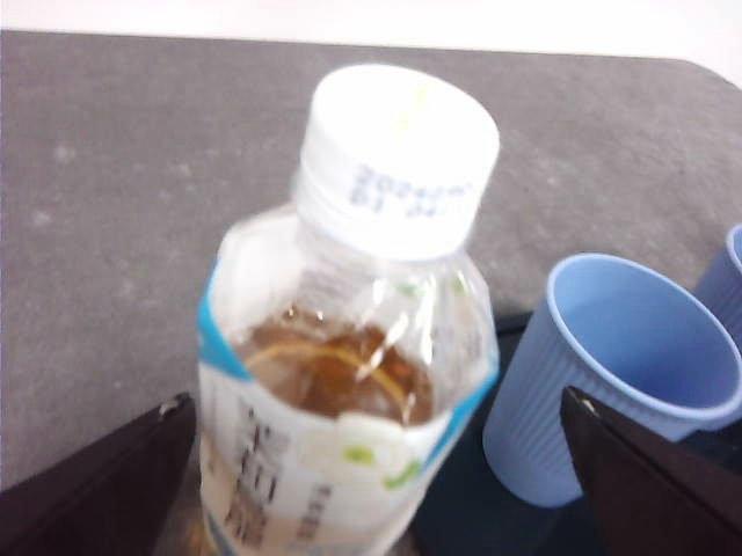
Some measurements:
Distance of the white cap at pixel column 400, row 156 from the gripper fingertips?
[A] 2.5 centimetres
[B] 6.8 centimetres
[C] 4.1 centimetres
B
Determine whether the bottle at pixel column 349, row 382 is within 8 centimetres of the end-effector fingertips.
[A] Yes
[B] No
A
